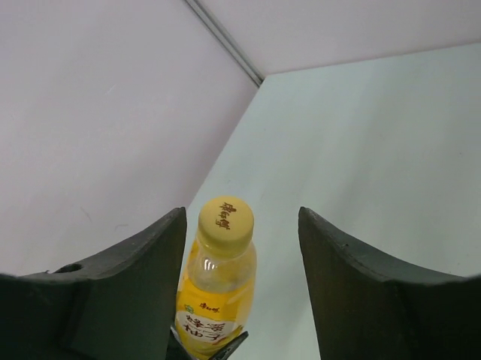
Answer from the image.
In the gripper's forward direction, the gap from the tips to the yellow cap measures 0.6 cm.
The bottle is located 6.1 cm from the end effector's fingertips.
